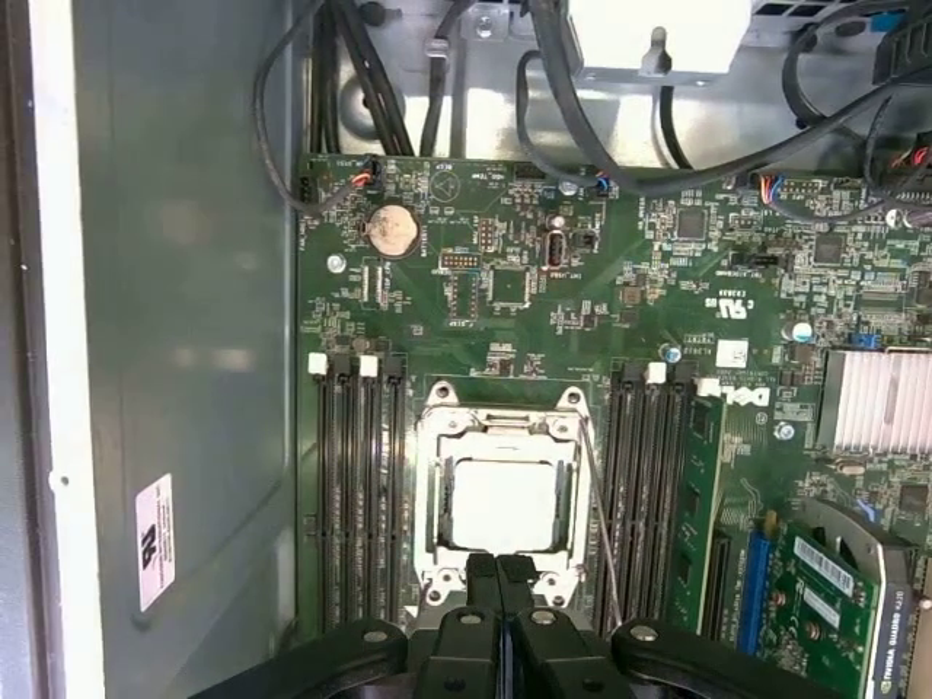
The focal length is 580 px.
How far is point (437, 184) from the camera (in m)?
0.239
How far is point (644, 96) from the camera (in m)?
0.242
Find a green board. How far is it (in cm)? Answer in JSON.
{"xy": [704, 273], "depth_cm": 24.2}
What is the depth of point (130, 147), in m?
0.125
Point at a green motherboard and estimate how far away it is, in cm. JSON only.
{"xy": [693, 309], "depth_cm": 24.5}
